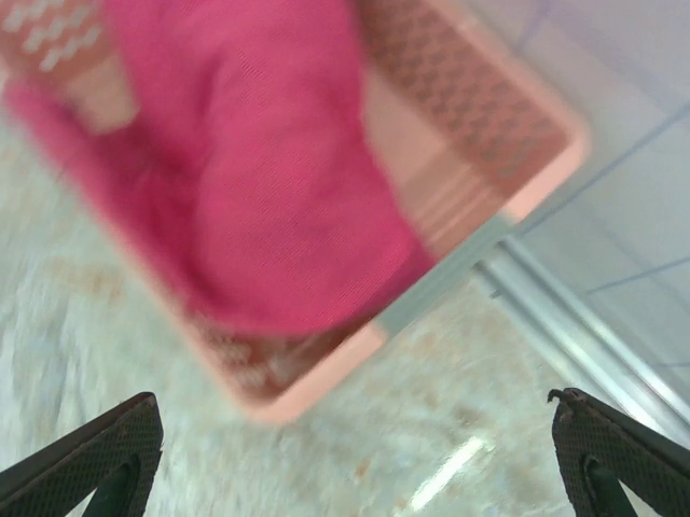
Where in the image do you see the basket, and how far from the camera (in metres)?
(325,380), 0.168 metres

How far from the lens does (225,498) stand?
23.3 centimetres

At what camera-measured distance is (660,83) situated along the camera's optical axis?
0.580ft

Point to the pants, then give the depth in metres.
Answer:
(270,182), 0.180 metres

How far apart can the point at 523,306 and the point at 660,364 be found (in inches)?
3.77

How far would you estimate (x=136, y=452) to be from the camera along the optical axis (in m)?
0.08

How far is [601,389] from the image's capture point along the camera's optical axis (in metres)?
0.26

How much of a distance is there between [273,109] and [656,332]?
0.27 m

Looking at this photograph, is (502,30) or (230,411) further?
(230,411)

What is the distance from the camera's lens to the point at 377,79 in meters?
0.30

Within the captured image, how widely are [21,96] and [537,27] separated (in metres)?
0.24

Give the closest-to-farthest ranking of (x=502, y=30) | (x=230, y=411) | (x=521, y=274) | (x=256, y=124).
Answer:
(x=256, y=124) < (x=502, y=30) < (x=230, y=411) < (x=521, y=274)

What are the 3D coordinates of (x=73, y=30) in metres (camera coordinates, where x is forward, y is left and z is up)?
(0.288, 0.189, 0.157)

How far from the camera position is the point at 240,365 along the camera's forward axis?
17.9 centimetres

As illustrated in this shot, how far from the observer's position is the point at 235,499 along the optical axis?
23.3 cm

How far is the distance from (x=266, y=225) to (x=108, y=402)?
0.16m

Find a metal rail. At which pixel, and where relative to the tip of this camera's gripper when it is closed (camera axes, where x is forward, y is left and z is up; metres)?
[560,313], offset (0.177, -0.134, 0.000)

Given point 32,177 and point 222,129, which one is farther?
point 32,177

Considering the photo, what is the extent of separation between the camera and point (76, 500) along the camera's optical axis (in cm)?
6.7

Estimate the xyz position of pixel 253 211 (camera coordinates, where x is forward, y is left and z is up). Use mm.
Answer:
(181, 41, 21)
